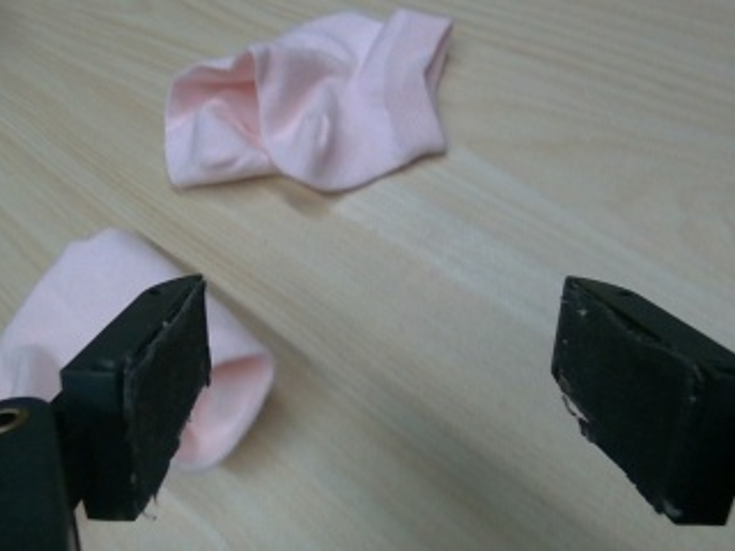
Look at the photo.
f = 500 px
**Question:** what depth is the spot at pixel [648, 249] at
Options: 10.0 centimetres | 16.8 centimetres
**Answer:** 16.8 centimetres

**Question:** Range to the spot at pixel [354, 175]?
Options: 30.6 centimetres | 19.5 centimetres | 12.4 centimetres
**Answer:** 19.5 centimetres

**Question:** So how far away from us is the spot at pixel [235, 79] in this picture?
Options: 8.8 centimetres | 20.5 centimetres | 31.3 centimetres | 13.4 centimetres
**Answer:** 20.5 centimetres

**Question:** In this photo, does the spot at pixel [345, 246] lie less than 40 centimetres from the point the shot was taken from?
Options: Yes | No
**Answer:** Yes

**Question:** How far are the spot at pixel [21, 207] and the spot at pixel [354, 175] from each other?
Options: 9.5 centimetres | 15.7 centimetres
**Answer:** 15.7 centimetres

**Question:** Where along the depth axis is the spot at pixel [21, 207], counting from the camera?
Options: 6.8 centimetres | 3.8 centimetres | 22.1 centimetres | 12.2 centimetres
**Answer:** 22.1 centimetres

